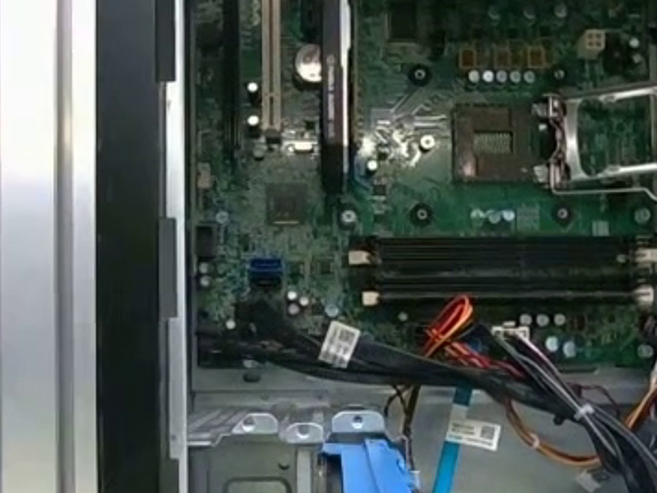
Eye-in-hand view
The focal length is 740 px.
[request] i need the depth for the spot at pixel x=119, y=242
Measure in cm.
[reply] 22.8 cm
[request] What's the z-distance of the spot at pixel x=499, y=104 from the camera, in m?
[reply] 0.401 m
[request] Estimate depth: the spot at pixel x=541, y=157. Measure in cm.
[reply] 39.8 cm
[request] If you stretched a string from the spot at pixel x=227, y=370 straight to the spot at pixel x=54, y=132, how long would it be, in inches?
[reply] 6.5 in
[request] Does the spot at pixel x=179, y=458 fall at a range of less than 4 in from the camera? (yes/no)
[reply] no
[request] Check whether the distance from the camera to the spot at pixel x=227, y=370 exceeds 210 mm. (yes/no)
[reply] yes
